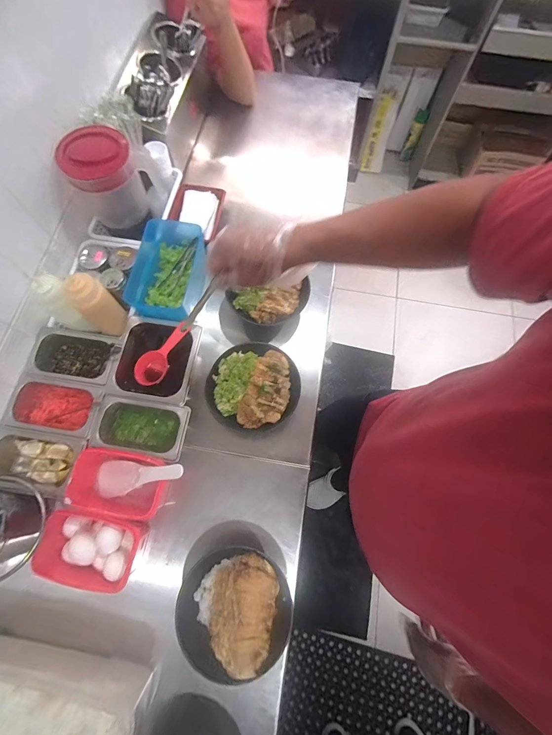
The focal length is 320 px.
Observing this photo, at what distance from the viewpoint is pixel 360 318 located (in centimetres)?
155.0

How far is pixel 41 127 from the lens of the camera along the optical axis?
594 mm

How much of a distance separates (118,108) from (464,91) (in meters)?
1.524

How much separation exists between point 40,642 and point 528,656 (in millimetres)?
703

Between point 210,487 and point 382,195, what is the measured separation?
6.477 ft

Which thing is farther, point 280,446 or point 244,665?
point 280,446

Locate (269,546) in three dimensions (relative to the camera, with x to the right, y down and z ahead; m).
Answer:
(-0.012, 0.334, 0.586)

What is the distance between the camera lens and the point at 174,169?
0.794 meters

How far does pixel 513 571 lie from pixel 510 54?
185.9 centimetres

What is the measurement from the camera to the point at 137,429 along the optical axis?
0.648 meters

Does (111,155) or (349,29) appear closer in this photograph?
(111,155)

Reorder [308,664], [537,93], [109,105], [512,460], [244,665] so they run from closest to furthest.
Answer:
[512,460], [244,665], [109,105], [308,664], [537,93]

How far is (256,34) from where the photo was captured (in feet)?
3.270

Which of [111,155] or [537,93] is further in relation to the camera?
[537,93]

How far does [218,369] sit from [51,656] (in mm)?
524

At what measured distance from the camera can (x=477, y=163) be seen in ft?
5.292

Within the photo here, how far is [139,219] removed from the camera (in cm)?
74.5

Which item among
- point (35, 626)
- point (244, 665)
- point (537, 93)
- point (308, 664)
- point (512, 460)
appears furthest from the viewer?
point (537, 93)

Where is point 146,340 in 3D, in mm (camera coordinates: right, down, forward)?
(-274, -57, 668)

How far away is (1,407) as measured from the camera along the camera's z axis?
0.591 metres

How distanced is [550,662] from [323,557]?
1.259 m

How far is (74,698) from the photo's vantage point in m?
0.427

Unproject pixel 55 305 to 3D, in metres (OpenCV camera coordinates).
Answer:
(-0.413, -0.116, 0.589)
